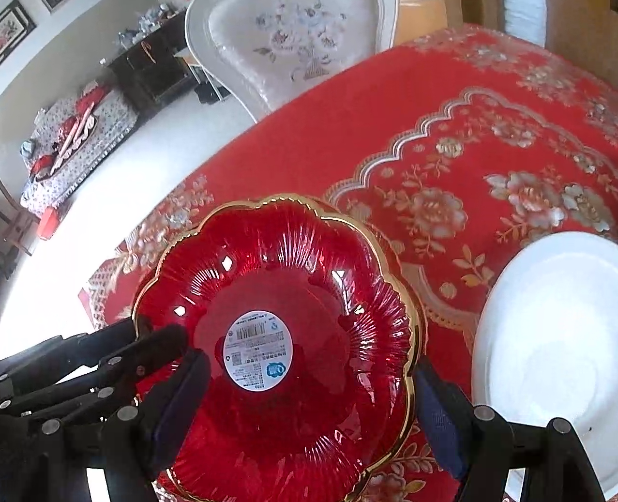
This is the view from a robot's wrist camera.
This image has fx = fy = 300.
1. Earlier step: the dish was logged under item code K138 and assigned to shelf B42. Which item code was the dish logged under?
Item code K138
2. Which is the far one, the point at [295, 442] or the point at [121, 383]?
point at [295, 442]
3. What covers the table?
A red tablecloth with a floral pattern covers it.
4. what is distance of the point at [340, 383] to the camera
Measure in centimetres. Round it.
13
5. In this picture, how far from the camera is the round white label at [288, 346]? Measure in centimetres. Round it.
15
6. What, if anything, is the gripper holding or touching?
The gripper's fingers are on either side of the red dish with the gold rim, and seem to be gripping it.
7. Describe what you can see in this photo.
A shiny red dish with a scalloped, gold-trimmed edge and a round sticker in its middle sits between two black gripper fingers. A white dish is beside it, and both are over a red floral tablecloth. In the background there are a pale chair with a floral pattern, a light floor and a patterned sofa with some items on it.
